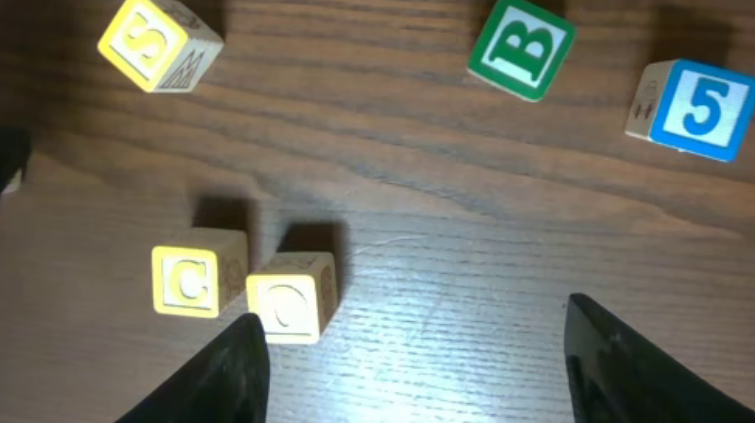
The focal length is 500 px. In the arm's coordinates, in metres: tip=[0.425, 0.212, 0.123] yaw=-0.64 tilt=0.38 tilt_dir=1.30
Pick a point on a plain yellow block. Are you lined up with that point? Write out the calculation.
Plain yellow block: at (293, 287)
Spot straight below the gripper: (444, 219)
Offset right in the picture ≈ -0.058 m
Offset up in the picture ≈ -0.024 m
Picture right, in the arm's axes = (cos(yaw), sin(yaw)) = (cos(-0.64), sin(-0.64)) = (0.802, -0.597)
Picture up, in the arm's axes = (-sin(yaw), cos(yaw)) = (0.597, 0.802)
Move = offset right × picture right + offset up × picture up = -0.058 × (0.802, -0.597) + (-0.024) × (0.597, 0.802) = (-0.061, 0.015) m
New position = tip + move = (0.425, 0.212) + (-0.061, 0.015) = (0.364, 0.227) m
Distance to move = √((-0.061)² + 0.015²) = 0.063 m
Lined up (within 0.02 m)? 0.063 ≥ 0.02, so no
